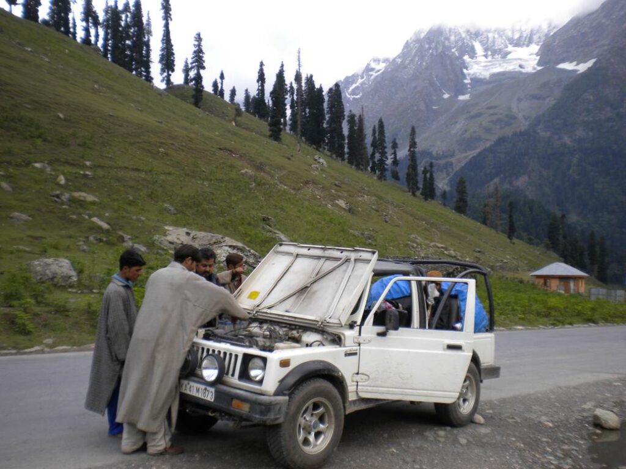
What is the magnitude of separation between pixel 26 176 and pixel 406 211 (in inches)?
1619

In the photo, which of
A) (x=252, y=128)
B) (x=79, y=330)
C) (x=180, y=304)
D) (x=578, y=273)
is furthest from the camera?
(x=252, y=128)

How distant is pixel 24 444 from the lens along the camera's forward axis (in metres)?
5.30

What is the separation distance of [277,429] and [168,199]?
26062 millimetres

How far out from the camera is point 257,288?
6535 mm

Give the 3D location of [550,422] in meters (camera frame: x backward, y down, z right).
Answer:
(-7.19, 2.60, 3.29)

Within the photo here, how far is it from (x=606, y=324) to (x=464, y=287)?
80.0 ft

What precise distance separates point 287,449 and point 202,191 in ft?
95.0

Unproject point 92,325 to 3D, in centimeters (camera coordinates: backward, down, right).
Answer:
(-1295, 226, -549)

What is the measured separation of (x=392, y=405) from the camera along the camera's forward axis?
7508mm

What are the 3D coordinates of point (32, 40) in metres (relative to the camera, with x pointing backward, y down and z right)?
(-54.66, -20.42, -29.49)

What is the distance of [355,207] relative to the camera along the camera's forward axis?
46.2m

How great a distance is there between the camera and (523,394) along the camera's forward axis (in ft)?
29.0

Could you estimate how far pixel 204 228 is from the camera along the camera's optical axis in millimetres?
27578

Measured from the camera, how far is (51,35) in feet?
204

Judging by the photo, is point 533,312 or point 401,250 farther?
point 401,250

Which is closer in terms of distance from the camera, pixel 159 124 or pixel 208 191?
pixel 208 191

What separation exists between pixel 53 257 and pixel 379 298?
602 inches

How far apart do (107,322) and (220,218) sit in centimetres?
2478

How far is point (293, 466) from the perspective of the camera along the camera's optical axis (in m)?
4.64

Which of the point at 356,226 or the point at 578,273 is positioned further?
the point at 578,273

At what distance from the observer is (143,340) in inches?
193

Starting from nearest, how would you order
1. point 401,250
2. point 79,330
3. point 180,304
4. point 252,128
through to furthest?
1. point 180,304
2. point 79,330
3. point 401,250
4. point 252,128
